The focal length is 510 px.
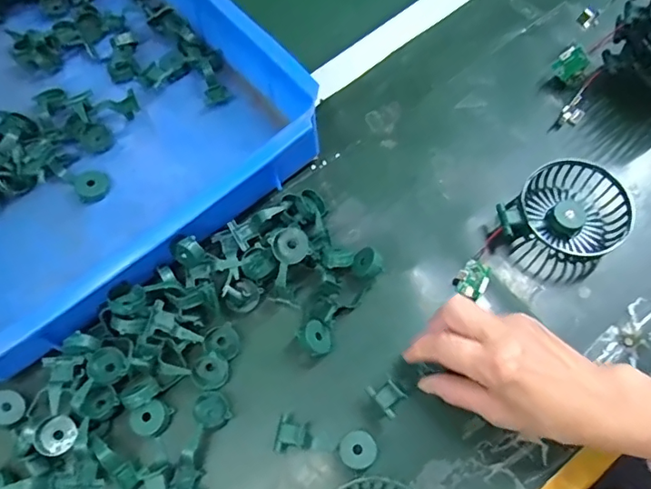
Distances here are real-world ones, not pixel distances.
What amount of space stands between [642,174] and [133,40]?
52.0 centimetres

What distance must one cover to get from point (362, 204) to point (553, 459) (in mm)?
257

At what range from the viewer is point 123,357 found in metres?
0.41

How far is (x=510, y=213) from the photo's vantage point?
42.9 cm

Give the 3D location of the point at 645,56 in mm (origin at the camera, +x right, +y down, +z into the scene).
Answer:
(286, -167, 463)

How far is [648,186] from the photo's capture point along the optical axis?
0.47 m

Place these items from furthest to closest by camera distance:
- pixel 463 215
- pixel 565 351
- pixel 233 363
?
pixel 463 215 → pixel 233 363 → pixel 565 351

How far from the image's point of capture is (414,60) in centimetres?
53.4

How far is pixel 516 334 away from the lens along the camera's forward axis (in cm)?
34.1

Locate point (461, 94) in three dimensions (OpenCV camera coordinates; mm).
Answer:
(136, -150, 519)

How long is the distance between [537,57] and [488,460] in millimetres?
392

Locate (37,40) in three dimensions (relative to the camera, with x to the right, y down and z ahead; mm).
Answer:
(-298, -211, 541)

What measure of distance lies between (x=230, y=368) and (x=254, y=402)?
0.03m

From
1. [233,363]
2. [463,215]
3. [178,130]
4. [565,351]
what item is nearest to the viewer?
[565,351]

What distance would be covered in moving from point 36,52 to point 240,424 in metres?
0.43

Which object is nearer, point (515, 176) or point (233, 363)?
point (233, 363)

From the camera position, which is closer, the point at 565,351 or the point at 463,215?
the point at 565,351

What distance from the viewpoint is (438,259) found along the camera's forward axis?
0.45 m

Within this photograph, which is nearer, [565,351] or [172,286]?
[565,351]

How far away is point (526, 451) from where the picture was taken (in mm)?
378

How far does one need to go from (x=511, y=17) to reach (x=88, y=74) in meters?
0.45

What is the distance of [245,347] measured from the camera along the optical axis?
420 millimetres

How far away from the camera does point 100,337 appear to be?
1.374ft
